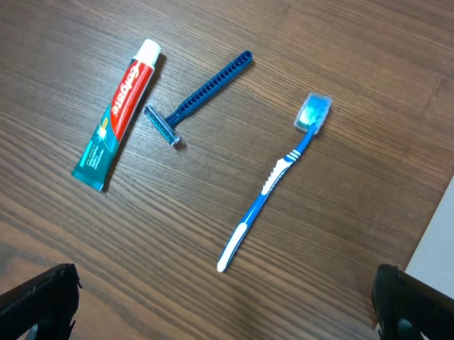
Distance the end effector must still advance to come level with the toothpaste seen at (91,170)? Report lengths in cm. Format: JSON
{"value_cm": 18.1}
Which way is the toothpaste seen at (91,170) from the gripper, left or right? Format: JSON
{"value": "left"}
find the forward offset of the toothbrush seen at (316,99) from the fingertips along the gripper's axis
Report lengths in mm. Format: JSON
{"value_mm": 210}
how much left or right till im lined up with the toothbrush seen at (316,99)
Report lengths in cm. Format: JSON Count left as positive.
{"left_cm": -8.2}
